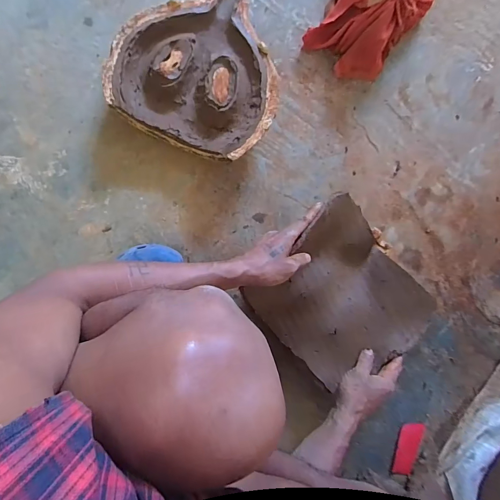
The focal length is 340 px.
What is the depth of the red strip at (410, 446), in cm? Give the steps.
Opposite edges: (414, 423), (400, 474)
True size ≈ 11.1 cm
Size in the image = √((414 − 400)² + (474 − 423)²) = 53 px
Distance from the camera = focal length × true size ÷ size in the image = 340 × 11.1 ÷ 53 = 71.2 cm
